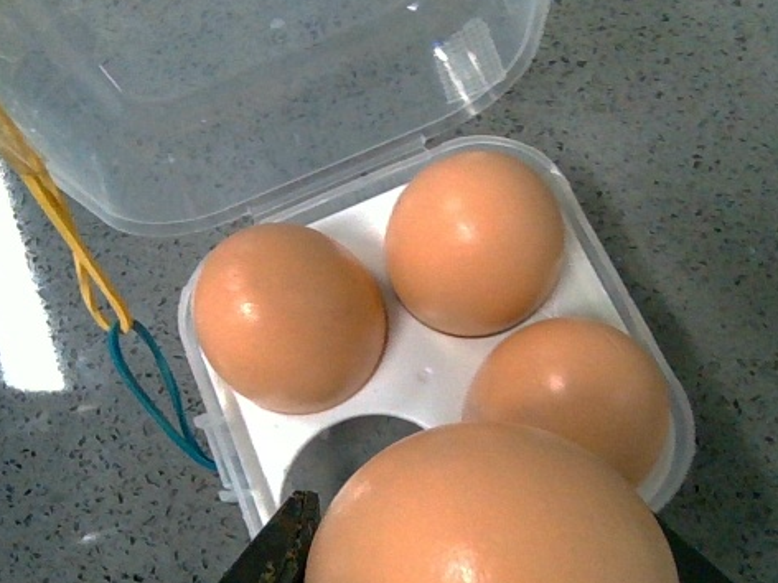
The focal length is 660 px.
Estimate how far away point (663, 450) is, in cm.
13.2
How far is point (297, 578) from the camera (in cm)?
7.8
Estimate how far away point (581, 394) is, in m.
0.12
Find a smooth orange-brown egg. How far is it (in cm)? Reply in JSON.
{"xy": [287, 307], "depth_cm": 13.3}
